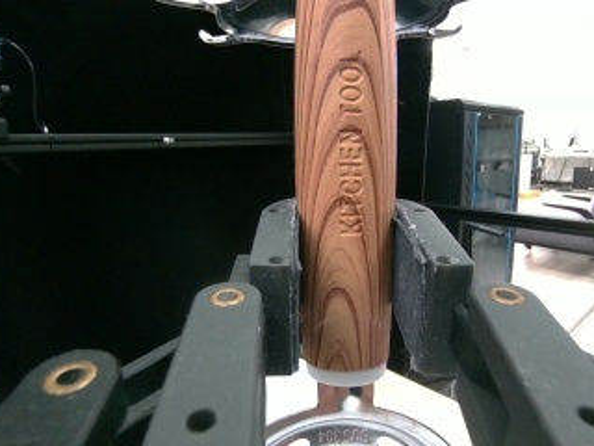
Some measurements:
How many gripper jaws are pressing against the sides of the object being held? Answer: Two jaws
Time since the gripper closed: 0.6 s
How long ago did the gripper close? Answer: 0.6 s
Identify whichever of the point at <242, 272> and the point at <561, 118> lies farther from the camera. Answer in a sentence. Answer: The more distant is the point at <561, 118>.
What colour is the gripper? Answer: The gripper is dark grey or black.
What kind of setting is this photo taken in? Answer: It is taken indoors, in a bright room with a large black area on the left.
